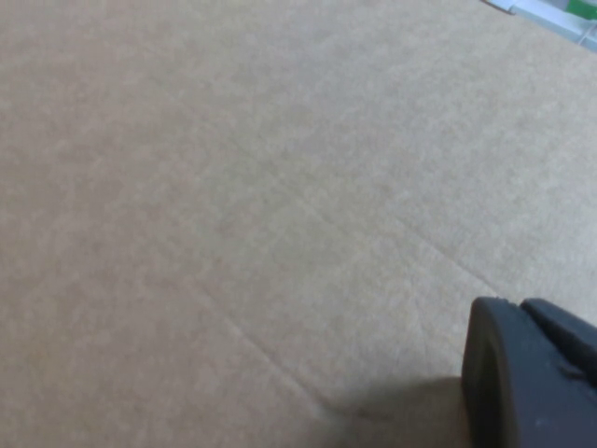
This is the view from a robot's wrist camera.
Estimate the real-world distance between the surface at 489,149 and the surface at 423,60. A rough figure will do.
approximately 2 inches
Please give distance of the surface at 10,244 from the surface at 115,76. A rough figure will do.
approximately 3 inches
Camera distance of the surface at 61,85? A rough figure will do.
approximately 7 inches
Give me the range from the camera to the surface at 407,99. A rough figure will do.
approximately 8 inches
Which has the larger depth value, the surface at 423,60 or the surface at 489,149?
the surface at 423,60
